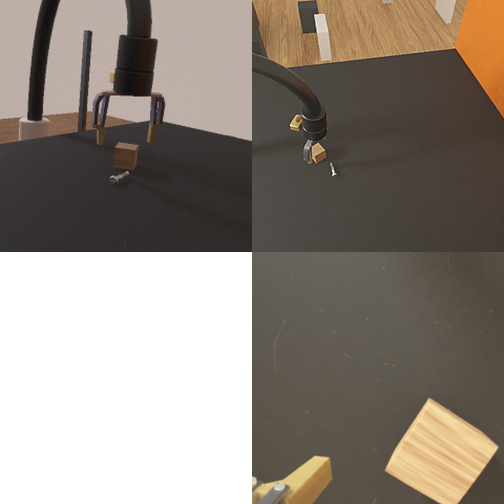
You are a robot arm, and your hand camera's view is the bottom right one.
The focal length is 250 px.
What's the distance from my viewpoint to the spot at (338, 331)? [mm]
The estimated depth of the spot at (338, 331) from the camera is 180mm.
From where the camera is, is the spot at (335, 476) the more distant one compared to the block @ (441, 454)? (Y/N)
Y.
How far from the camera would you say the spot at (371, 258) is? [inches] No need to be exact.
Along the camera's viewing axis, the spot at (371, 258) is 7in out.
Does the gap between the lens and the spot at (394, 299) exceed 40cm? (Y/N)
N.
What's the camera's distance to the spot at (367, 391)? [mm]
The range from the camera to the spot at (367, 391) is 175mm.
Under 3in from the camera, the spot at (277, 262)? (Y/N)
N.
